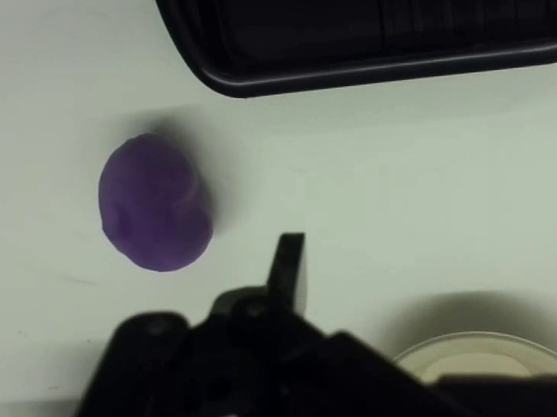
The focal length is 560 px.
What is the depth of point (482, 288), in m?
0.374
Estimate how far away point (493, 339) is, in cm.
37.2
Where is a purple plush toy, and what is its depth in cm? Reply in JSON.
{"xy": [157, 225], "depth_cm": 33.8}
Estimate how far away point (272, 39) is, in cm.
34.0
